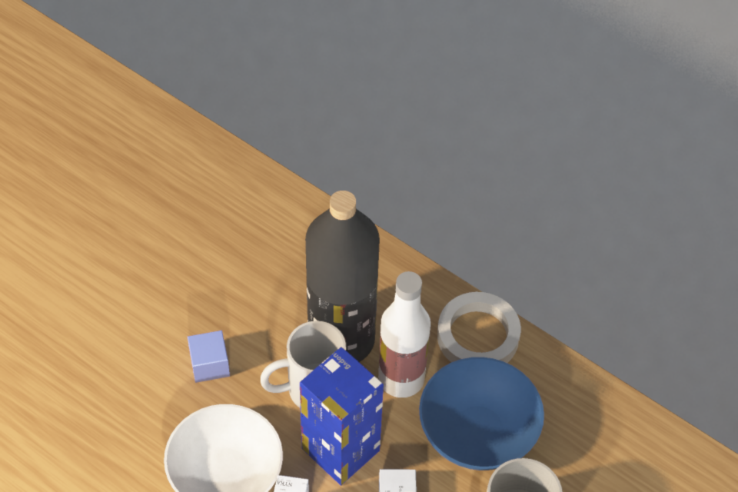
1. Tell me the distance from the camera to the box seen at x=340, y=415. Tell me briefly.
Maybe 1.74 meters.
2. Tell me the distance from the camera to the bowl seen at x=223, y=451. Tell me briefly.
Maybe 1.91 meters.
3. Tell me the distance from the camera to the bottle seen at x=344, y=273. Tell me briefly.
Maybe 1.79 meters.
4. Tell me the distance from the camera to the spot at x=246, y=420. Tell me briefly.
Maybe 1.90 meters.
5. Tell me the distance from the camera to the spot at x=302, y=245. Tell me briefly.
Maybe 2.08 meters.
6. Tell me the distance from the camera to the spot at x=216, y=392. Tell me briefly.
Maybe 1.96 meters.
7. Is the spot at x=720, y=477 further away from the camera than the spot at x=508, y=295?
No.
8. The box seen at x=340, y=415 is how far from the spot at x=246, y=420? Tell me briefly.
~0.20 meters
